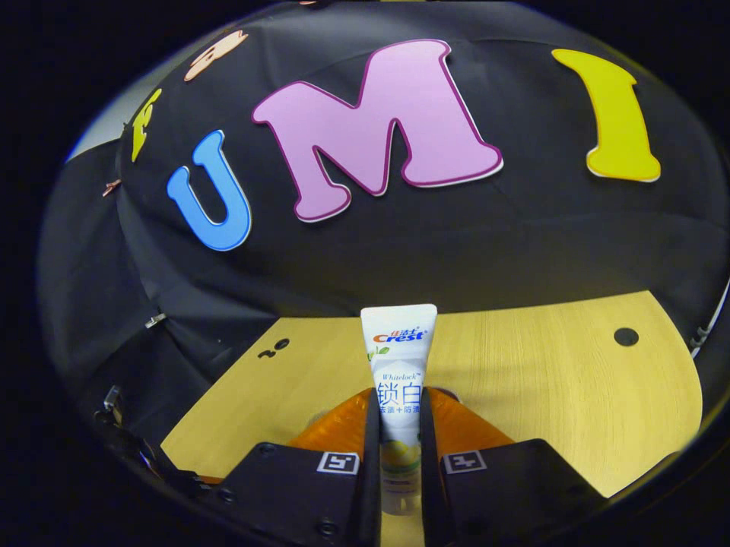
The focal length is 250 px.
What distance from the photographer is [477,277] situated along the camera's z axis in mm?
430

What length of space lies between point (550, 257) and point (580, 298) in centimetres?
16.6

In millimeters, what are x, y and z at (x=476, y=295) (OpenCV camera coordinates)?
(230, 53, 467)

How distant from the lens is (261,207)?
46.1cm

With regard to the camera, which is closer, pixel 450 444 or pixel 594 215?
pixel 450 444

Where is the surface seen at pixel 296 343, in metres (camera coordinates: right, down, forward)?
(-0.207, 0.229, 0.674)

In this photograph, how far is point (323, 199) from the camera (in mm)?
405

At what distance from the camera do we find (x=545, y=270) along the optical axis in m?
0.36

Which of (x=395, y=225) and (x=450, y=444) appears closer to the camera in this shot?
(x=450, y=444)

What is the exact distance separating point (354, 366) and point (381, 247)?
11.58 inches

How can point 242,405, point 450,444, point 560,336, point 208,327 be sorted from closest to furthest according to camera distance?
point 450,444 → point 560,336 → point 242,405 → point 208,327

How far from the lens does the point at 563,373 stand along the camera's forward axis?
26.5 cm

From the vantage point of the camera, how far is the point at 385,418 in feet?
0.36

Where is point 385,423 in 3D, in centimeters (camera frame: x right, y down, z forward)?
(0.8, 9.2, 10.9)

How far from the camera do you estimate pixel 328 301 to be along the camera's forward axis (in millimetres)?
634

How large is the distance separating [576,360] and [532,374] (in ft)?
0.28

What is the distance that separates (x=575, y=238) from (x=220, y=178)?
711 millimetres

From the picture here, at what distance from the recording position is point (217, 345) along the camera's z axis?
0.82m

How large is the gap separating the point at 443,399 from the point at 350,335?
0.52m

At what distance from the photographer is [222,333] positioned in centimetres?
81.6

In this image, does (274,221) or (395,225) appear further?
(274,221)

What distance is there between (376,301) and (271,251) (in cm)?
28.2

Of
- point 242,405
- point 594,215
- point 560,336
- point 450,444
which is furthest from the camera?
point 242,405
